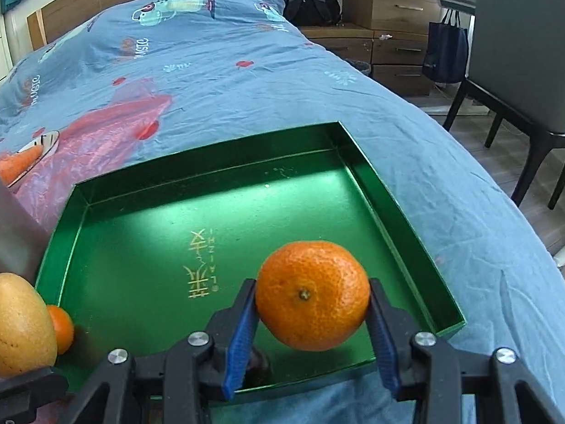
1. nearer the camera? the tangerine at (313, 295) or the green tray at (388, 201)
The tangerine.
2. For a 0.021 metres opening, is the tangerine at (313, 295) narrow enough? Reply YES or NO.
NO.
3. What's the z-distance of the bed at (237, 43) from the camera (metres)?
0.719 metres.
